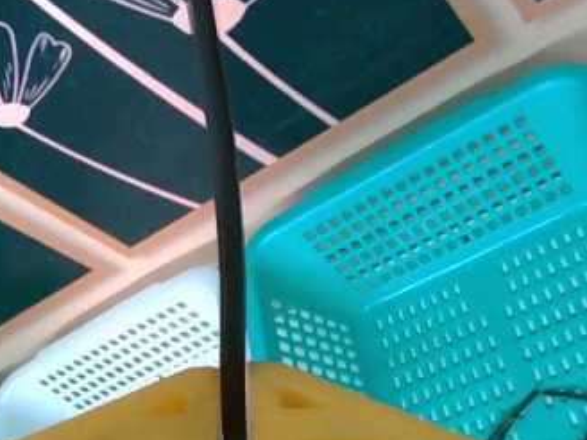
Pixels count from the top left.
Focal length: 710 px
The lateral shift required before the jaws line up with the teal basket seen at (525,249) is 0.21 m right.
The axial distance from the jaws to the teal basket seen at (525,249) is 0.33 m.
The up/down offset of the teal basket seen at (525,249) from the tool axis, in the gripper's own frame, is 0.21 m down.
